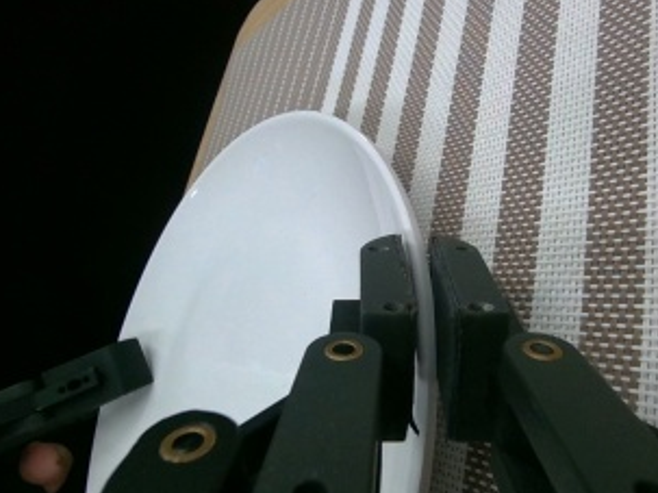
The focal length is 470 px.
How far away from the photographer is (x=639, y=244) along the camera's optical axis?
0.084m

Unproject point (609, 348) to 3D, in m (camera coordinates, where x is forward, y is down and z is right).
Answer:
(0.082, 0.019, 0.052)

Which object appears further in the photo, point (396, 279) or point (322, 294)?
point (322, 294)

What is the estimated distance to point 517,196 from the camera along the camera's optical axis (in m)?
0.110

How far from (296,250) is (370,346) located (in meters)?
0.107

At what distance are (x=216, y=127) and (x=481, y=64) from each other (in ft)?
0.786

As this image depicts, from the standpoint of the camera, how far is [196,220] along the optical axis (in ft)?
0.748

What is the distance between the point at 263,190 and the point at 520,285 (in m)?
0.120

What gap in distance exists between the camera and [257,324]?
0.181 metres

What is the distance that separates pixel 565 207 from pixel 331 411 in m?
0.073

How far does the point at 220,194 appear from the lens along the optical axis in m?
0.216

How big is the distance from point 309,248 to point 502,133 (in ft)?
0.250

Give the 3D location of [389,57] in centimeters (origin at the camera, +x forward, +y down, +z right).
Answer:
(18.1, -7.3, 2.4)

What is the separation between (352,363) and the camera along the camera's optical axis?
2.56 inches

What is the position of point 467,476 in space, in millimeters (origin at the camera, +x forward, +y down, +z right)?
(96, 48, 29)

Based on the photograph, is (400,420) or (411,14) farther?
(411,14)

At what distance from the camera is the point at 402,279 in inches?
3.26

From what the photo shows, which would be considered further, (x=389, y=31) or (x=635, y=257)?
(x=389, y=31)

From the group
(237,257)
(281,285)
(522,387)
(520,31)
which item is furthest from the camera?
(237,257)

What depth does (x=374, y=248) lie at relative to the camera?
95 mm

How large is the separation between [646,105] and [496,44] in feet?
0.180

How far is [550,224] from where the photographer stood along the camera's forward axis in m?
0.101

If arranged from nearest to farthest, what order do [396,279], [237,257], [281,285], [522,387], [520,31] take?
[522,387] → [396,279] → [520,31] → [281,285] → [237,257]
